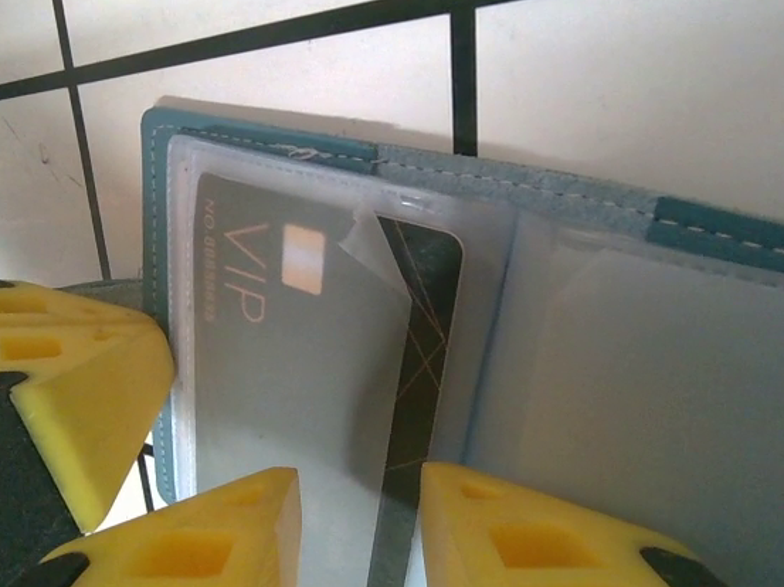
Q1. Determine if the wallet sits right or left of the card holder near <623, 367> in the picture.
A1. left

Q2. Which horizontal direction does the wallet take toward the glossy tile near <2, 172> in this image, right or left?
A2. left

Q3. Suppose the card holder near <623, 367> doesn't move. Would the glossy tile have to travel farther from the camera or closer to the camera to reach it?
A3. closer

Q4. How does the glossy tile compare with the wallet in distance from the camera? Answer farther or closer.
A4. farther

Q5. As seen in the frame, should the glossy tile be carried up or down to reach the wallet?
A5. down

